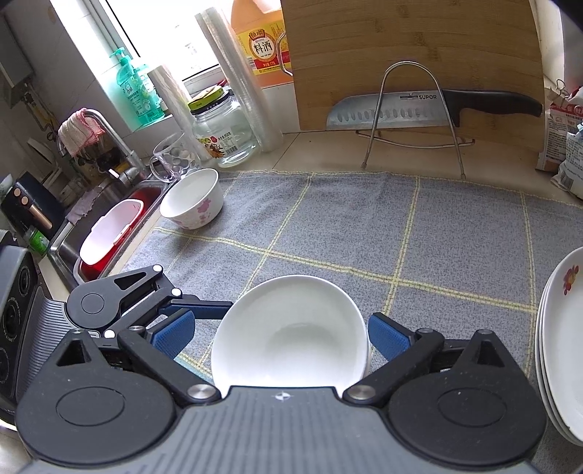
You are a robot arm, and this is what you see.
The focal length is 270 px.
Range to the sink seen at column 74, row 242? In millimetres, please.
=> Maybe 818 millimetres.
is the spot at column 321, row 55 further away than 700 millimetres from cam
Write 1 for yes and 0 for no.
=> 0
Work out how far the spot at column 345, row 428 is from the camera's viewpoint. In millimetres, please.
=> 44 millimetres or so.
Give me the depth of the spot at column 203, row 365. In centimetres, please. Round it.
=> 26 centimetres or so.
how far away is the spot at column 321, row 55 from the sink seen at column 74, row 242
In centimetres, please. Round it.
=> roughly 102 centimetres
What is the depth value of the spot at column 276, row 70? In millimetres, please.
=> Estimated at 411 millimetres.
